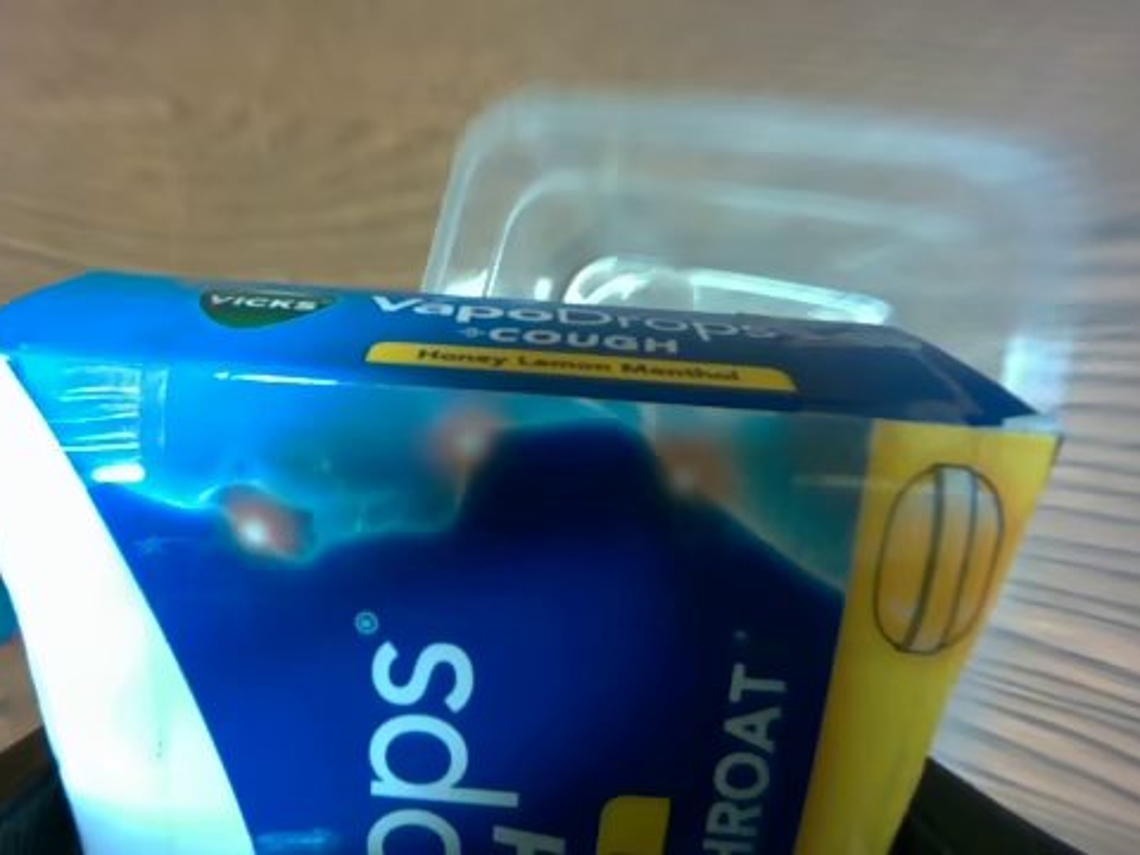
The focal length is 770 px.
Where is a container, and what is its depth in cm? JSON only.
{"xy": [663, 203], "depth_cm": 26.5}
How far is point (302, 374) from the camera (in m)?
0.054
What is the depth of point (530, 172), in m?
0.281
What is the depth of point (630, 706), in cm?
5.8
